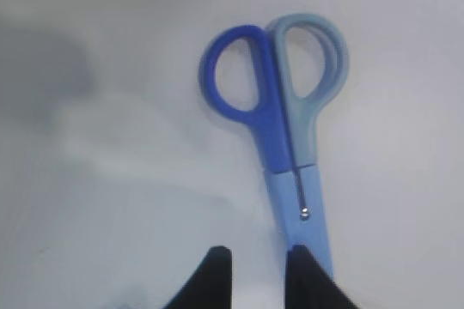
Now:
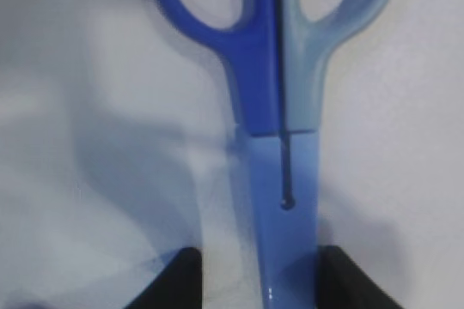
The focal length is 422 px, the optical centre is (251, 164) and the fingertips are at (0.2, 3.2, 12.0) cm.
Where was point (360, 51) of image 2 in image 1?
[335, 113]
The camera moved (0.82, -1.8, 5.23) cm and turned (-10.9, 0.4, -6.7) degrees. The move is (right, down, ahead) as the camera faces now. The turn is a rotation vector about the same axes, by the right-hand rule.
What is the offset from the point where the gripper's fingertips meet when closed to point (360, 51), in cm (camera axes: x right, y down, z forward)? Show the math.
Same point in image 1: (335, 113)
Lens distortion: small
Corrected for the turn = (335, 113) rotated by (10.9, -0.4, 6.7) degrees = (346, 40)
Parallax in x = 346 - 360 = -14 px
Pixels from centre = 346 - 251 = 95 px
Depth = (focal length * move right - pixels from centre * move ahead) / parallax = (422 * 0.82 - 95 * 5.23) / (-14) = (346.04 - 496.85) / (-14) = -150.81 / (-14) = 10.8 cm
Right of the camera = (x - centre x) * depth / focal length = (360 - 251) * 10.8 / 422 = 2.8 cm
Down from the camera = (y - centre y) * depth / focal length = (51 - 164) * 10.8 / 422 = -2.9 cm
From the fingertips = (right, down, depth) - fingertips = (2.8, -2.9, 10.8) - (0.2, 3.2, 12.0) = (2.6, -6.1, -1.2) cm
Would closing now pinch that exact spot? no
